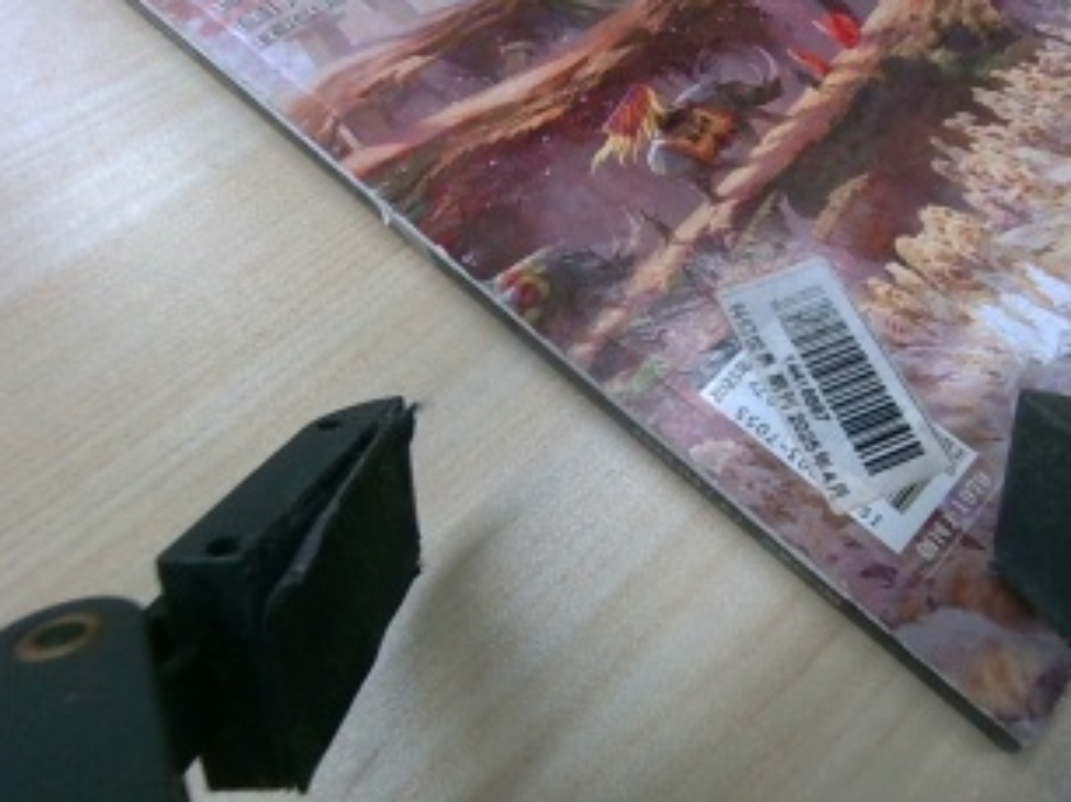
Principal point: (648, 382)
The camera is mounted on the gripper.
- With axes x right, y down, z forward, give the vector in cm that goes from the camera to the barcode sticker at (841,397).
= (2.8, 0.2, 11.1)
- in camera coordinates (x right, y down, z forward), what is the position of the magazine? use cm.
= (3.4, -3.1, 12.9)
